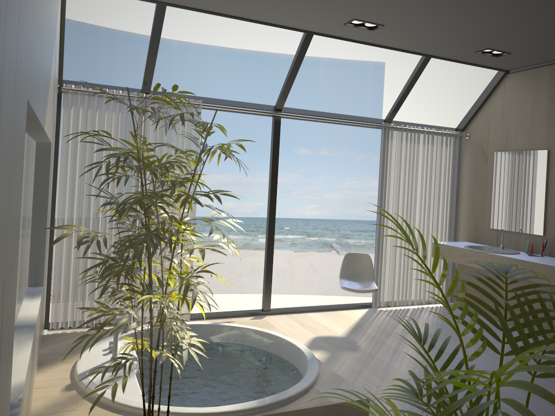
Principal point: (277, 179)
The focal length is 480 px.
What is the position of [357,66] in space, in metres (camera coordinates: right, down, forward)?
(2.67, -3.75, 15.94)

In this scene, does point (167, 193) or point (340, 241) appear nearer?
point (167, 193)

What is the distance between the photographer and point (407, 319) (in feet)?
16.6

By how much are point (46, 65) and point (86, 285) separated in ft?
8.52

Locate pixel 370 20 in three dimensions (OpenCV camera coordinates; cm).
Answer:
(77, -132, 397)

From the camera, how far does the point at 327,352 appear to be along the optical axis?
3.94 metres

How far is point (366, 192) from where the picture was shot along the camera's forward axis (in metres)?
16.0

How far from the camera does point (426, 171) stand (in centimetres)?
560

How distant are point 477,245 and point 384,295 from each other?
1.23 metres

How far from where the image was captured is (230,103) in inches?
187

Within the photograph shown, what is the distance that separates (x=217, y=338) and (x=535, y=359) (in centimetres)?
309

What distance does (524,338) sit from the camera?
1290mm

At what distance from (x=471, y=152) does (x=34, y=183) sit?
193 inches

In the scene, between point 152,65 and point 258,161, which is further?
point 258,161

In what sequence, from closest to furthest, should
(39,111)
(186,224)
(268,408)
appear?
(39,111), (186,224), (268,408)

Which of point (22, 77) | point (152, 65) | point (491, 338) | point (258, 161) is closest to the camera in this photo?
point (22, 77)

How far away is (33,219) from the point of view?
2566 millimetres

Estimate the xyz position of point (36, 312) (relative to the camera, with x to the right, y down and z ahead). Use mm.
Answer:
(-1332, 734, 2647)

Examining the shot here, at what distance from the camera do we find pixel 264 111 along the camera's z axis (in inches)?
187

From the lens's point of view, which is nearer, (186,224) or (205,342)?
(186,224)

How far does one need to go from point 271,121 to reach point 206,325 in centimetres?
1200

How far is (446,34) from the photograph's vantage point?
4235 millimetres

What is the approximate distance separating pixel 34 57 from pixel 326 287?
15.2 meters
